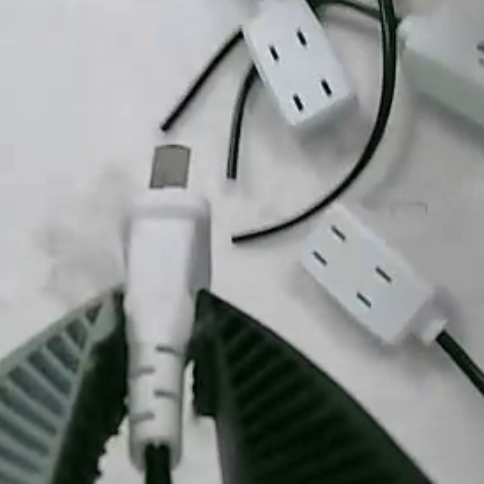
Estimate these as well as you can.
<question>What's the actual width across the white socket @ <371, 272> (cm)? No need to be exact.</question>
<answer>roughly 3 centimeters</answer>
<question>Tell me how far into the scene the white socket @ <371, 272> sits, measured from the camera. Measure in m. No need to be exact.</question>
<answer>roughly 0.30 meters</answer>
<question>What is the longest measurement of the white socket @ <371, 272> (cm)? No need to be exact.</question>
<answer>roughly 6 centimeters</answer>
